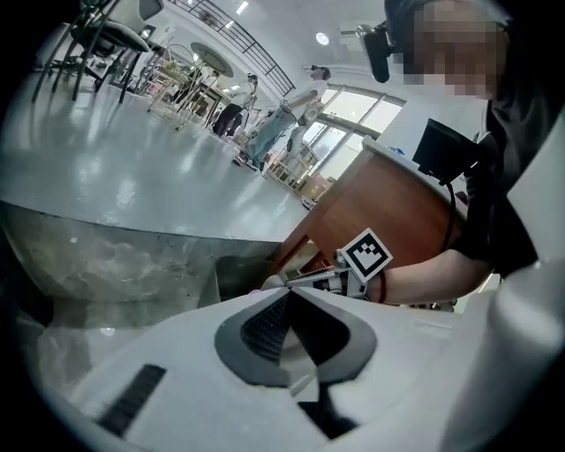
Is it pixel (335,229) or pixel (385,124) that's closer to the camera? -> pixel (335,229)
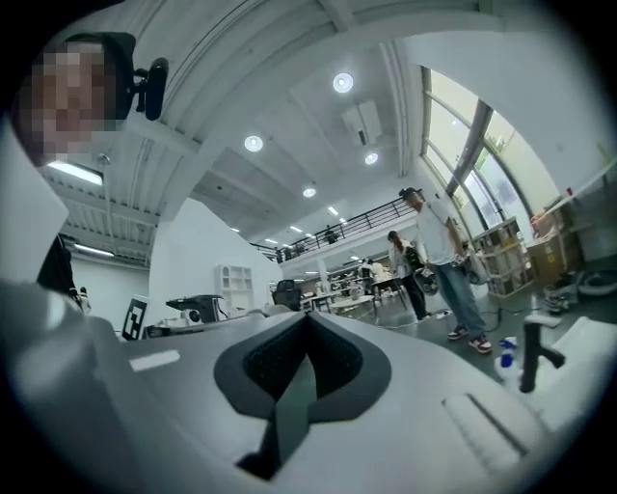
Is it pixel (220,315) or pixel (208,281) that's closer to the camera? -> pixel (220,315)
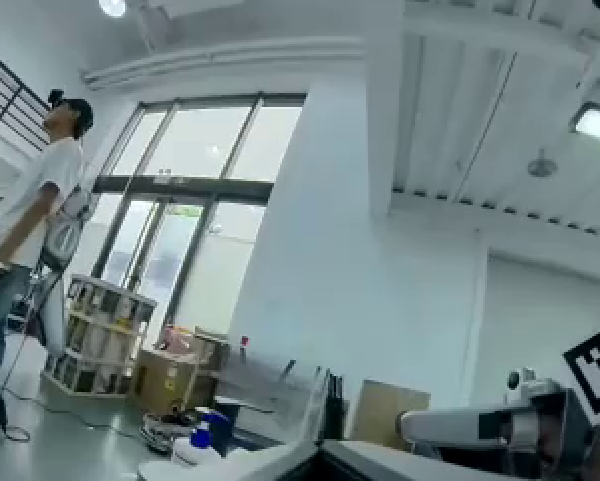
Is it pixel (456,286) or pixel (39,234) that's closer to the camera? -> pixel (39,234)
